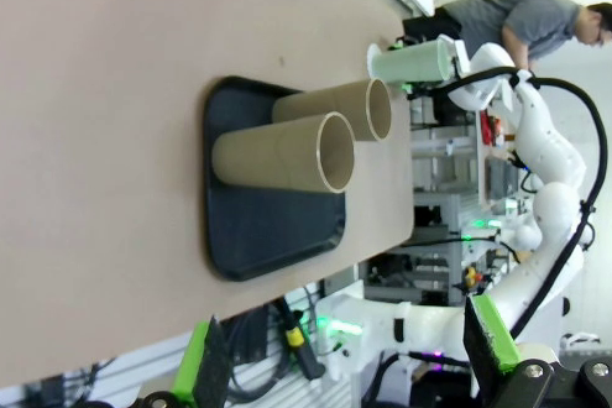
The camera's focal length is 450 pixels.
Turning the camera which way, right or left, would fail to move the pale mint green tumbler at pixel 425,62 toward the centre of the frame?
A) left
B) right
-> A)
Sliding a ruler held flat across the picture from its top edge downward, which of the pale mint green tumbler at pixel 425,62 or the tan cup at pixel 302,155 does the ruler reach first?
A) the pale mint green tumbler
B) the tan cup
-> A)
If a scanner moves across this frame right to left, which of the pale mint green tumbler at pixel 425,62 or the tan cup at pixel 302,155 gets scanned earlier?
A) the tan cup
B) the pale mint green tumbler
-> B)
